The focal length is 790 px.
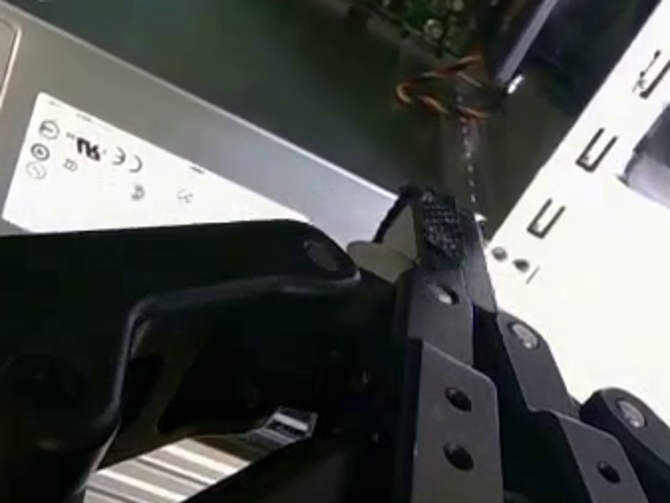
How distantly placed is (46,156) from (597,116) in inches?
5.79

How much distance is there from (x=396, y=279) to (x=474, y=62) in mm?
205

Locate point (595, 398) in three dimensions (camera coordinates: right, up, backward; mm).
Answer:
(37, -21, -109)

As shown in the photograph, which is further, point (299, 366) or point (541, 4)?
point (541, 4)

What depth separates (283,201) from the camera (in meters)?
0.224

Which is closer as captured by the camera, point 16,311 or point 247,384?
point 16,311

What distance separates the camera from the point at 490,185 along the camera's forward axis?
0.243 meters

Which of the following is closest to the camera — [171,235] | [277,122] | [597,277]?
[171,235]

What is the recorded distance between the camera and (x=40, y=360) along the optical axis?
0.074 meters

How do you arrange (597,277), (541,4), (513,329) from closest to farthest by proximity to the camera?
(513,329)
(541,4)
(597,277)

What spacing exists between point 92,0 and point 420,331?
17.1 centimetres

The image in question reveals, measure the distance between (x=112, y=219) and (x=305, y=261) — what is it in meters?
0.137

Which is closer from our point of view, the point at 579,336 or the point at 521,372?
the point at 521,372

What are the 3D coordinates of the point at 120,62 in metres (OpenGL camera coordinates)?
(-0.055, 0.048, -0.208)

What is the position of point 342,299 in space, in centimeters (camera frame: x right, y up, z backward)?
(0.1, -0.7, -11.1)

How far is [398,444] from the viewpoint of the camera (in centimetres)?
8.0

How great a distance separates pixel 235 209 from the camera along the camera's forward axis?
0.744 ft

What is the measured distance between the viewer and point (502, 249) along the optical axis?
0.680ft

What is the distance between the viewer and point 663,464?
100mm

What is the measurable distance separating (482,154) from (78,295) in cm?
20.2

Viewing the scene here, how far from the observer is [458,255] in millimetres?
134

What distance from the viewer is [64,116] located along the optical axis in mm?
217
